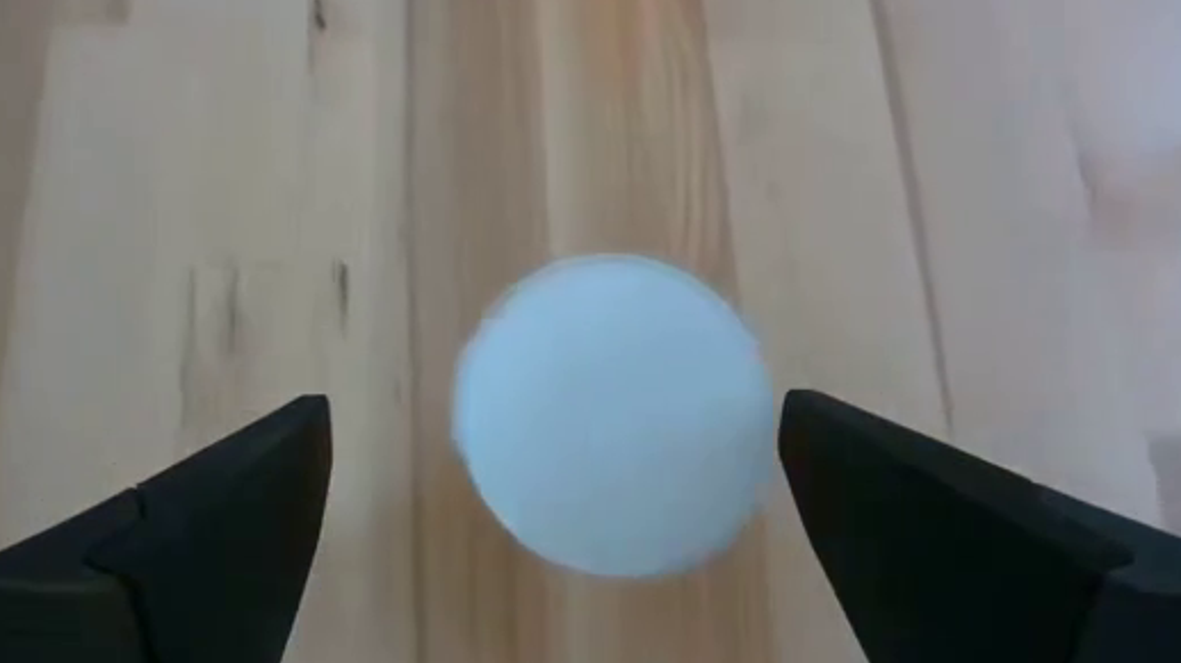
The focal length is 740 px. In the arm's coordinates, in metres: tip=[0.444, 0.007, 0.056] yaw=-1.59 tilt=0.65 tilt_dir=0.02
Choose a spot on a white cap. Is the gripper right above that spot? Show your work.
White cap: at (612, 413)
Spot straight below the gripper: (556, 427)
Gap right in the picture ≈ 0.007 m
Gap up in the picture ≈ 0.001 m
Picture right, in the arm's axes = (cos(yaw), sin(yaw)) = (cos(-1.59), sin(-1.59)) = (-0.019, -1.000)
Picture up, in the arm's axes = (-sin(yaw), cos(yaw)) = (1.000, -0.019)
Move = gap right · picture right + gap up · picture up = 0.007 · (-0.019, -1.000) + 0.001 · (1.000, -0.019) = (0.001, -0.007) m
Target = tip + move = (0.444, 0.007) + (0.001, -0.007) = (0.445, 0.000) m
Length of the move = √(0.001² + (-0.007)²) = 0.007 m
Lined up (within 0.02 m)? 0.007 < 0.02, so yes
